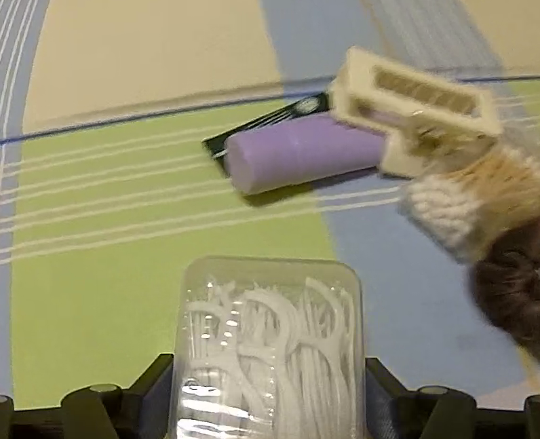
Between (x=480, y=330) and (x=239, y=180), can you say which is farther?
(x=239, y=180)

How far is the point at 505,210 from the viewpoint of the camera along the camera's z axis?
7.82 inches

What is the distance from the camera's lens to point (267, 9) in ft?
0.974

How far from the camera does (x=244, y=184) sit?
0.221 metres

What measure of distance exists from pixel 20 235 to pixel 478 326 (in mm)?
209

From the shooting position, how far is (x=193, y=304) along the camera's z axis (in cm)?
13.3

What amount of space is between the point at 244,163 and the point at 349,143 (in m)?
0.049

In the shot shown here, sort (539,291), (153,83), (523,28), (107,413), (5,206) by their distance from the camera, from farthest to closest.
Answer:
(523,28) > (153,83) > (5,206) > (539,291) > (107,413)

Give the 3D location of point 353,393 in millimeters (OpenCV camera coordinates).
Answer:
(21, 43, 120)

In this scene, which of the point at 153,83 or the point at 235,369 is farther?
the point at 153,83

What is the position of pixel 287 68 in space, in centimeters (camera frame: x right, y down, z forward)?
(0.9, -8.4, 27.1)

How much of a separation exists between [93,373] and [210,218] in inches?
3.30

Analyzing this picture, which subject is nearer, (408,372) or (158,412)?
(158,412)

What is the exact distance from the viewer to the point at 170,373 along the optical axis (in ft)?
0.402

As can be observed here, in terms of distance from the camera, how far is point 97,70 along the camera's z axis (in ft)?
0.873

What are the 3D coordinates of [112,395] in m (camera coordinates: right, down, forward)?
(-0.033, 0.036, 0.096)

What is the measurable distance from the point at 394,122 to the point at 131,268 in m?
0.133

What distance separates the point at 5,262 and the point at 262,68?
16.6 centimetres

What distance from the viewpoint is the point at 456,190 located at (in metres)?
0.207

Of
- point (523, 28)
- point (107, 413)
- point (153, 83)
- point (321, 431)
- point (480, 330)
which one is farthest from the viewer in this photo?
point (523, 28)

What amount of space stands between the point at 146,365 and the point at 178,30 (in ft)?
0.638

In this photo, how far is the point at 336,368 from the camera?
0.404 ft

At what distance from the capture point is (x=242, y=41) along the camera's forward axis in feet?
0.920
